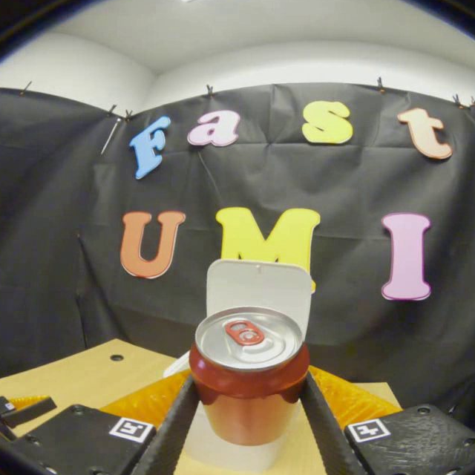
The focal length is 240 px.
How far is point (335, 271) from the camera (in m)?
0.72
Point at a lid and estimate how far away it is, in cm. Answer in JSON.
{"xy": [262, 284], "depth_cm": 42.0}
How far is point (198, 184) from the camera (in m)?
0.85
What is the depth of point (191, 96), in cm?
86.6
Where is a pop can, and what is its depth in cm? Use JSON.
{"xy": [249, 356], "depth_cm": 10.6}
